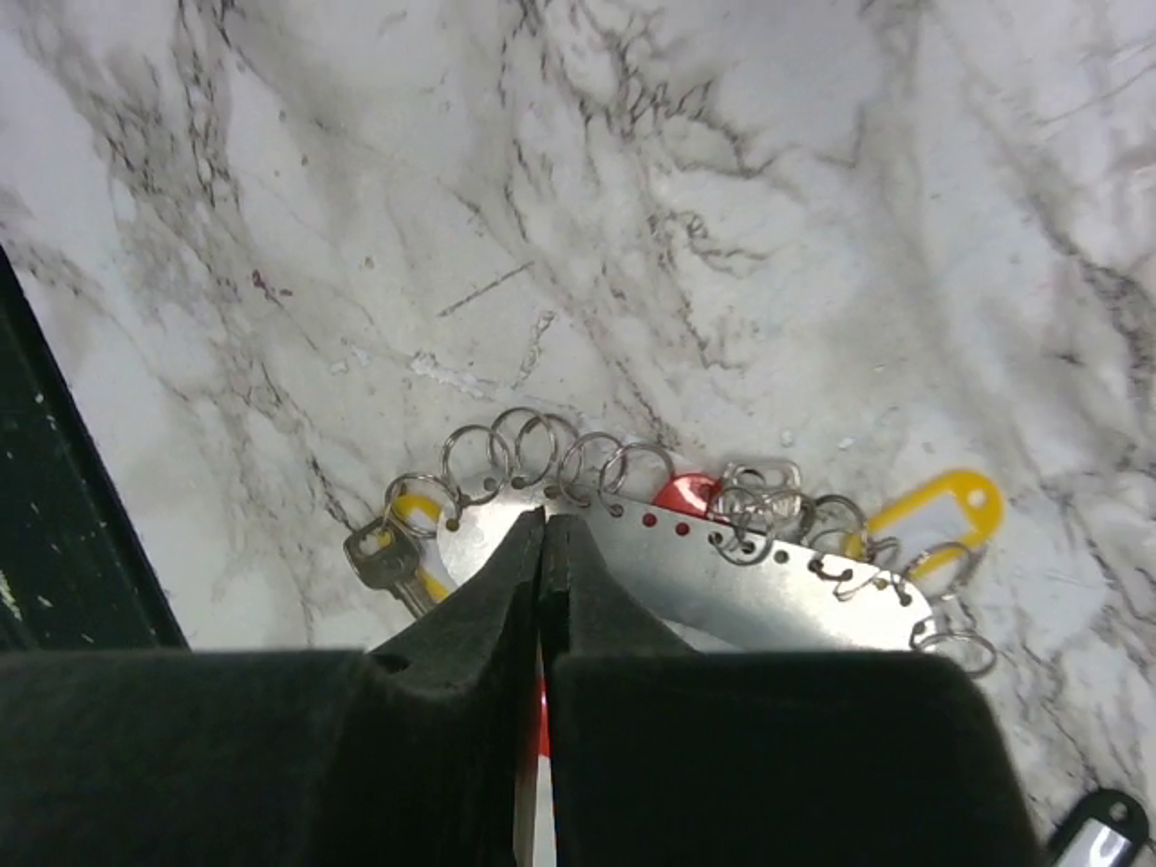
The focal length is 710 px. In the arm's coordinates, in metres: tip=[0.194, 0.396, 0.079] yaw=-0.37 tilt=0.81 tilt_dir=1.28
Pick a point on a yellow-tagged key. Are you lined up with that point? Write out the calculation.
Yellow-tagged key: at (958, 506)
Going straight down, the gripper lands at: (575, 481)
Error right in the picture ≈ 0.113 m
Error up in the picture ≈ -0.008 m
Picture right, in the arm's axes = (cos(yaw), sin(yaw)) = (cos(-0.37), sin(-0.37)) = (0.932, -0.362)
Picture up, in the arm's axes = (-sin(yaw), cos(yaw)) = (0.362, 0.932)
Move = error right · picture right + error up · picture up = 0.113 · (0.932, -0.362) + (-0.008) · (0.362, 0.932) = (0.102, -0.048) m
Goal = tip + move = (0.194, 0.396) + (0.102, -0.048) = (0.296, 0.348) m
Length of the move = √(0.102² + (-0.048)²) = 0.113 m
Lined up (within 0.02 m)? 0.113 ≥ 0.02, so no
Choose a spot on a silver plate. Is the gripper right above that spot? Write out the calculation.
Silver plate: at (768, 605)
Going straight down, the gripper lands at: (575, 481)
Error right in the picture ≈ 0.058 m
Error up in the picture ≈ -0.037 m
Picture right, in the arm's axes = (cos(yaw), sin(yaw)) = (cos(-0.37), sin(-0.37)) = (0.932, -0.362)
Picture up, in the arm's axes = (-sin(yaw), cos(yaw)) = (0.362, 0.932)
Move = error right · picture right + error up · picture up = 0.058 · (0.932, -0.362) + (-0.037) · (0.362, 0.932) = (0.041, -0.055) m
Goal = tip + move = (0.194, 0.396) + (0.041, -0.055) = (0.235, 0.341) m
Length of the move = √(0.041² + (-0.055)²) = 0.069 m
Lined up (within 0.02 m)? 0.069 ≥ 0.02, so no
